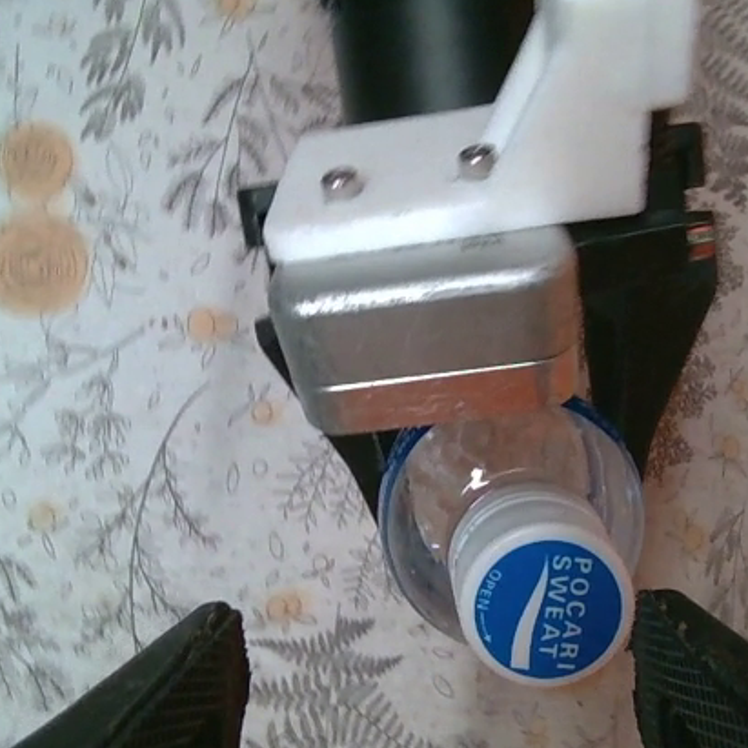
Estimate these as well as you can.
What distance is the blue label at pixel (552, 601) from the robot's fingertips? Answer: 0.028 m
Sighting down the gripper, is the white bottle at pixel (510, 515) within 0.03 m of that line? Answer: yep
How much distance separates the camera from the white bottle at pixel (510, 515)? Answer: 0.121 m
